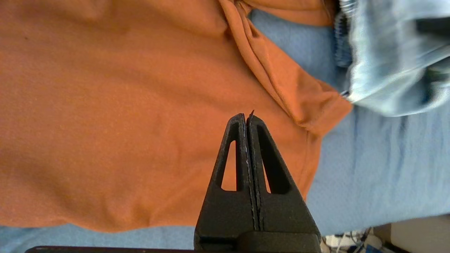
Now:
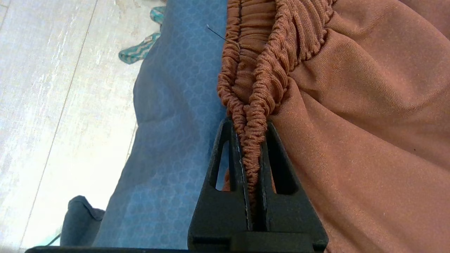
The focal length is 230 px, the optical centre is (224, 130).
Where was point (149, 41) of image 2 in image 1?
out of view
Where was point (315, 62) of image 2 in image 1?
out of view
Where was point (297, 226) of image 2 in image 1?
on the gripper
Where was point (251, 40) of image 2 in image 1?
out of view
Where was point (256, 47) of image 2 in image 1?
out of view
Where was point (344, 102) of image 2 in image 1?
out of view
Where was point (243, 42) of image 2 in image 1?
out of view
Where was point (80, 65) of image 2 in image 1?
out of view
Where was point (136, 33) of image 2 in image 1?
out of view
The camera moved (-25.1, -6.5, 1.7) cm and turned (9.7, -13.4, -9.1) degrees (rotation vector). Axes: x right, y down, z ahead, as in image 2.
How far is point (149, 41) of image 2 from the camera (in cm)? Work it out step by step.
In image 1: out of view, so can't triangulate
Depth: about 73.3 cm
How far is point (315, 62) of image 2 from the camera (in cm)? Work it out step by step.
In image 1: out of view, so can't triangulate
Depth: about 14.1 cm
